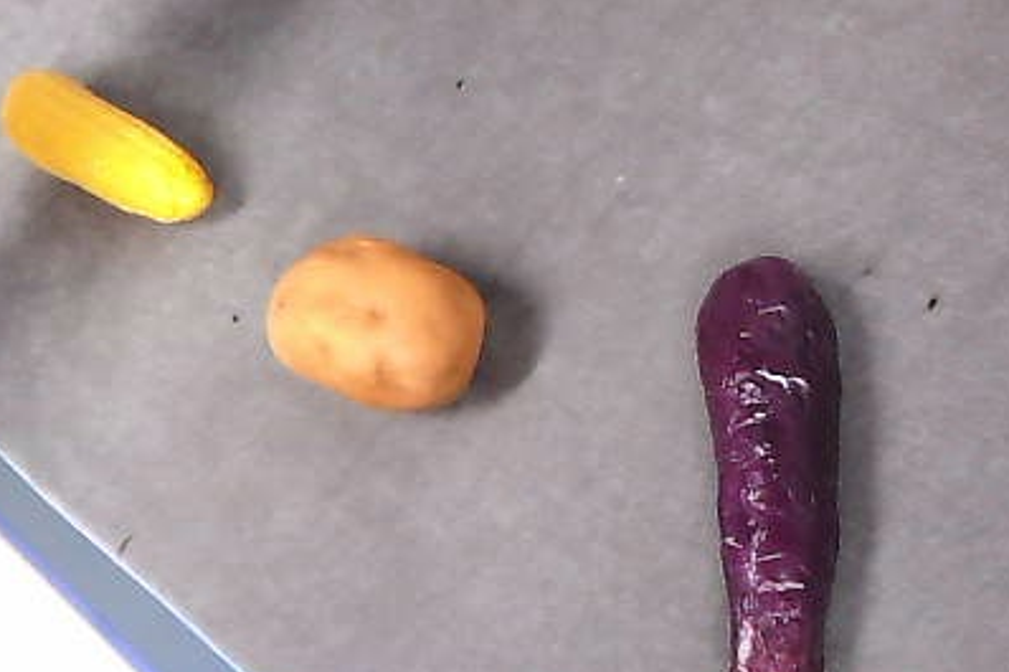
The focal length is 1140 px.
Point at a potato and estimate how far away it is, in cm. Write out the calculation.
Location: (379, 320)
Edges: (280, 278), (479, 369)
Span in the image = sqrt((479 - 280)**2 + (369 - 278)**2) = 219 px
Actual span ~ 8.6 cm
Distance = focal length * actual span / span in the image = 1140 * 8.6 / 219 = 44.8 cm
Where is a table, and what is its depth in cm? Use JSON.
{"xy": [538, 46], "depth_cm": 48.6}
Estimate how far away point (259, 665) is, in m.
0.462
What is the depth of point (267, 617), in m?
0.467
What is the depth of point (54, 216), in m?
0.580
